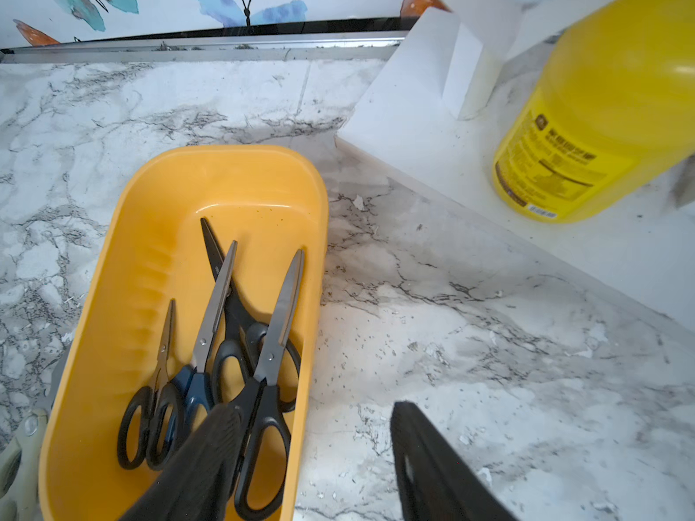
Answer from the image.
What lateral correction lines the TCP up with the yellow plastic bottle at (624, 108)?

Maybe 0.122 m right.

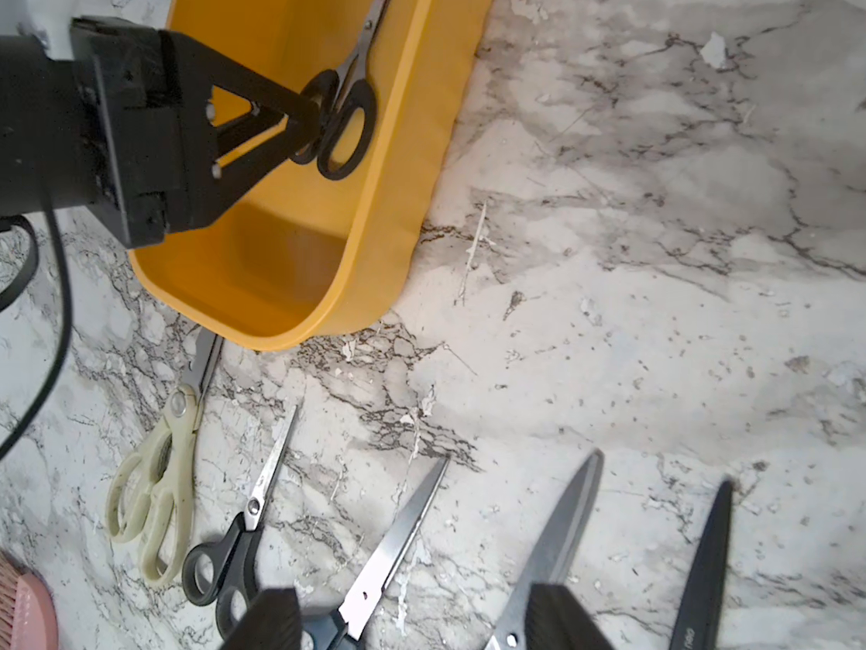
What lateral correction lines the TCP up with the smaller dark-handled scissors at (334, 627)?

Maybe 0.033 m left.

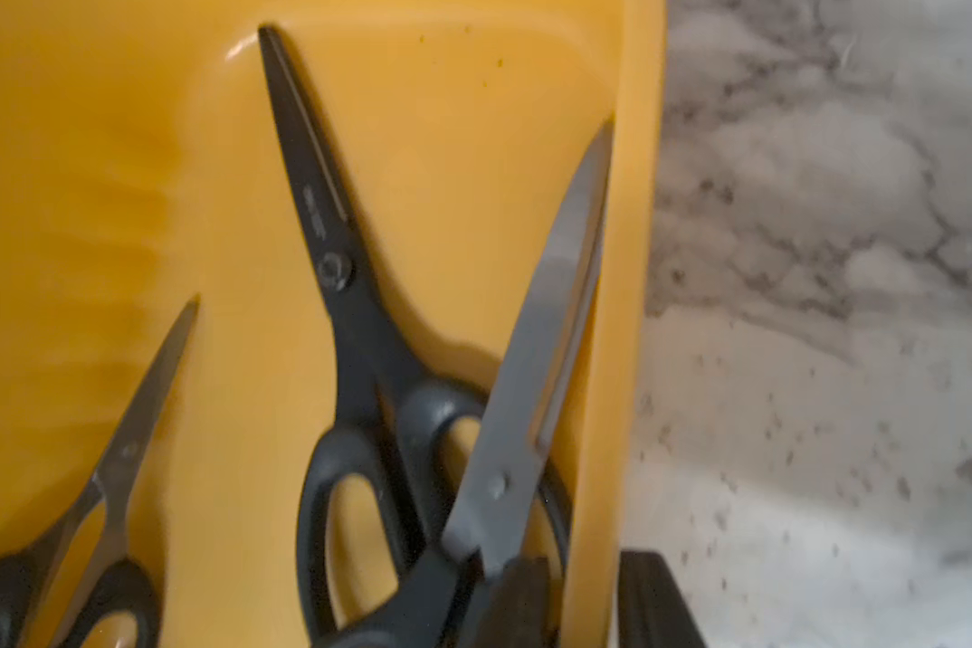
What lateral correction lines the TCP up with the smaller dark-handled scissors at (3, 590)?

Maybe 0.127 m left.

